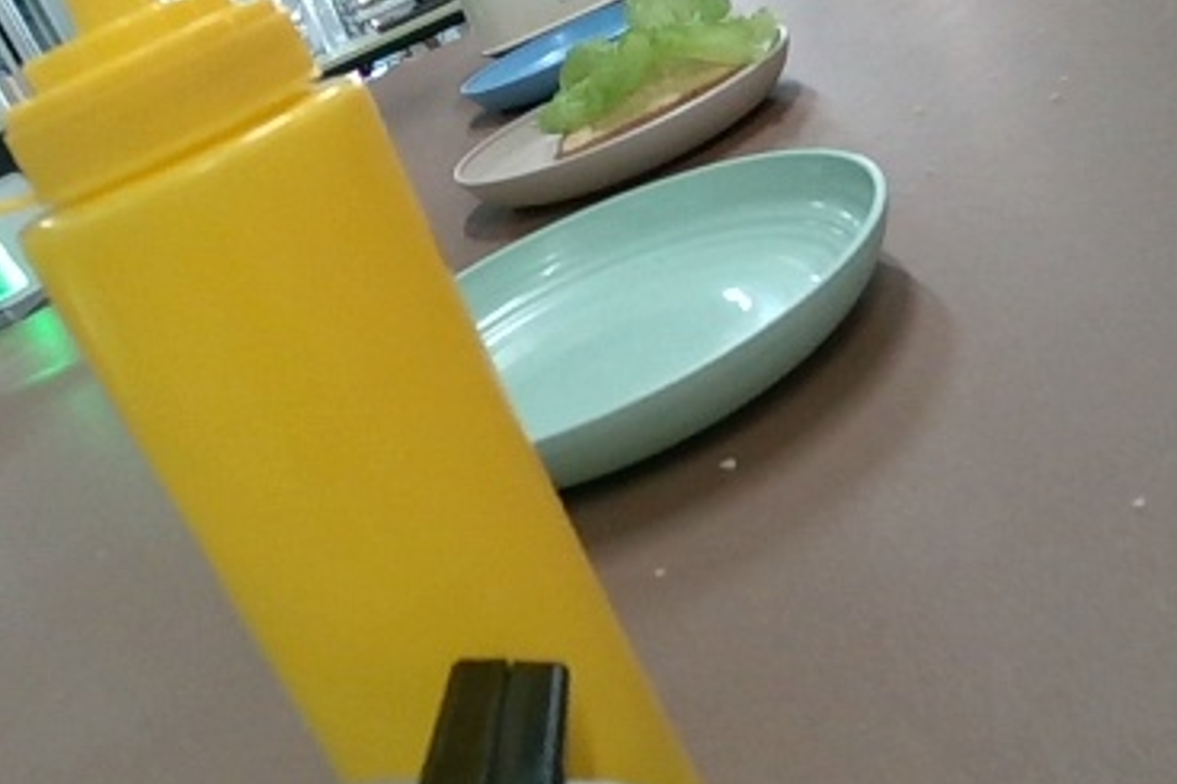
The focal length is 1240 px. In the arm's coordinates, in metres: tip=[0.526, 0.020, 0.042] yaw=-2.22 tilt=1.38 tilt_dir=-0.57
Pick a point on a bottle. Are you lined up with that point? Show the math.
Bottle: pixel (286, 360)
Where the gripper would land if lowered straight down: (515, 738)
Offset right in the picture ≈ 0.009 m (measured parallel to the ground, though from here the point appears left of the landing spot)
Offset up in the picture ≈ -0.023 m (measured parallel to the ground, though from here the point appears above the landing spot)
Picture right, in the arm's axes = (cos(yaw), sin(yaw)) = (cos(-2.22), sin(-2.22)) = (-0.605, -0.797)
Picture up, in the arm's axes = (-sin(yaw), cos(yaw)) = (0.797, -0.605)
Move = offset right × picture right + offset up × picture up = 0.009 × (-0.605, -0.797) + (-0.023) × (0.797, -0.605) = (-0.024, 0.007) m
Target = tip + move = (0.526, 0.020) + (-0.024, 0.007) = (0.502, 0.027) m
Distance to move = √((-0.024)² + 0.007²) = 0.025 m
Lined up (within 0.02 m)? 0.025 ≥ 0.02, so no
